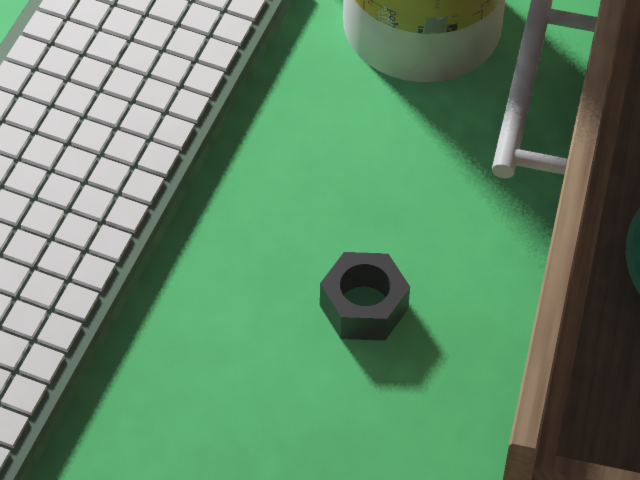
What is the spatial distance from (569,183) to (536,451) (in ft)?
0.457

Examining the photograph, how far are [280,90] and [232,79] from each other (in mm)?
29

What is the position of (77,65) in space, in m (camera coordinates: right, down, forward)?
(-0.129, -0.093, 1.090)

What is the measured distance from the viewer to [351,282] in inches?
40.22

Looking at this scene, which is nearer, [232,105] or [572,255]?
[572,255]

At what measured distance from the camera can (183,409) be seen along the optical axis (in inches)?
38.82

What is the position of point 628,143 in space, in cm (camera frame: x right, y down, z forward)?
(16.0, -5.0, 105.9)

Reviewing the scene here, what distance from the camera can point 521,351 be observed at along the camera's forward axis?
39.64 inches

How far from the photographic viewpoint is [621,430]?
962 mm

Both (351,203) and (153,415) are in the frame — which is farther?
(351,203)

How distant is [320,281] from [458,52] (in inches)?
6.04

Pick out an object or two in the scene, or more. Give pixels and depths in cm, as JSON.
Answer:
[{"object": "nut", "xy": [370, 276], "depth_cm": 101.9}]

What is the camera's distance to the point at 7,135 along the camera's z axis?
41.68 inches

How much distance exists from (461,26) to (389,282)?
6.01 inches

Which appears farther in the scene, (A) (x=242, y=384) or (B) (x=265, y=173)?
(B) (x=265, y=173)

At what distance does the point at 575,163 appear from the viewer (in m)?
0.930

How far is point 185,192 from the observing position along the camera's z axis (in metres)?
1.055

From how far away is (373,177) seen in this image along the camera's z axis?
106.7cm
